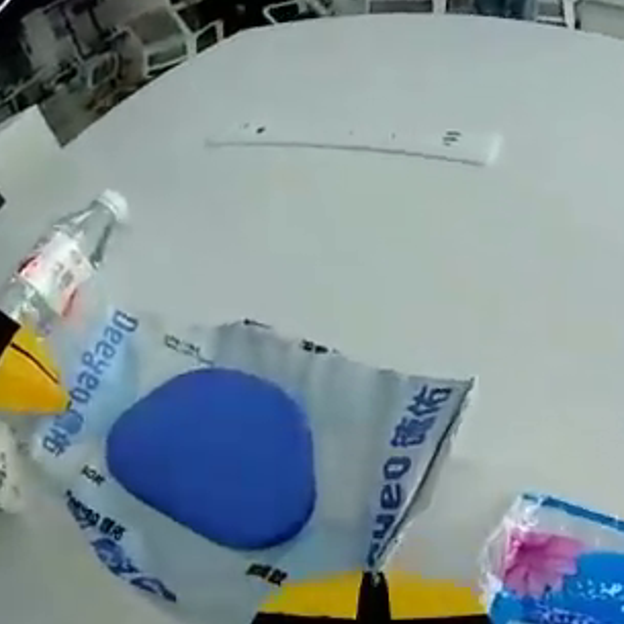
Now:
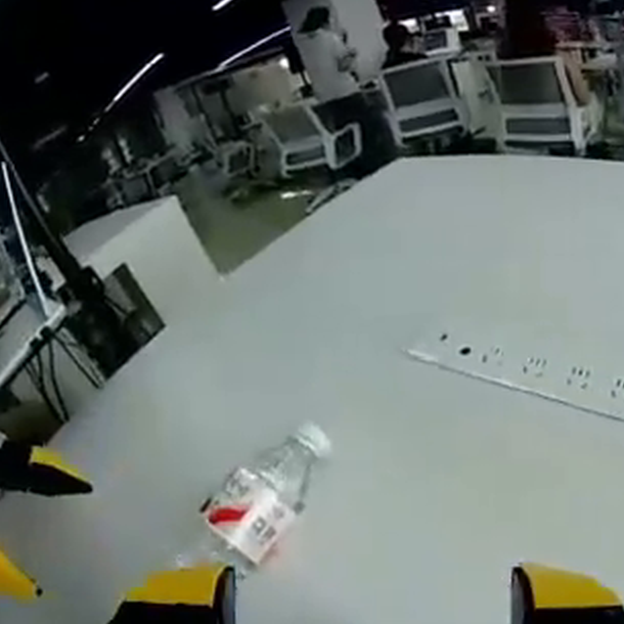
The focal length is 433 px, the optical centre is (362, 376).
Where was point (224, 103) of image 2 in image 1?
[92, 20]
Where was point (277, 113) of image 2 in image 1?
[141, 16]
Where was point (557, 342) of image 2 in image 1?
[349, 114]
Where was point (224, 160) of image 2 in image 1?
[87, 73]
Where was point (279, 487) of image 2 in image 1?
[77, 237]
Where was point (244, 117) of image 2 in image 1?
[111, 30]
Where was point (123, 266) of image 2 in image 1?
out of view
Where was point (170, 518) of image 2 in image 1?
hidden
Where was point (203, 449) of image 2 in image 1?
hidden
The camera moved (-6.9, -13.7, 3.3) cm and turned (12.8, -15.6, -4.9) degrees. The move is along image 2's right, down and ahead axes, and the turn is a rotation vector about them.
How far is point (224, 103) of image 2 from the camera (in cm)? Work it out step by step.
Match in image 1: (92, 20)
Lens distortion: too large to triangulate
Depth: about 431.5 cm
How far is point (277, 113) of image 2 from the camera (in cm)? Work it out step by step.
Match in image 1: (141, 16)
Lens distortion: too large to triangulate
Depth: about 269.7 cm
